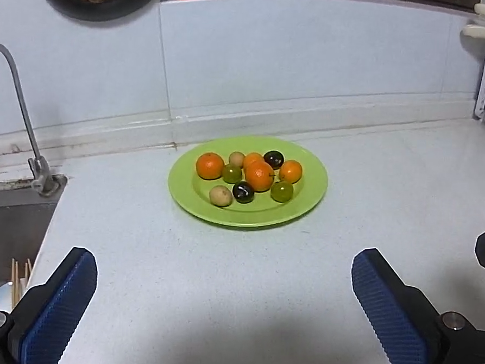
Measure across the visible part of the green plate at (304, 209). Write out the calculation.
Actual size ≈ 22.0 cm
Edges: (167, 182), (328, 182)
Size in the image = 328 − 167 = 161 px
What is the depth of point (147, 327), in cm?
27.8
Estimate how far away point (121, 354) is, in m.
0.251
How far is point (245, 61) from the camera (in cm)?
54.9
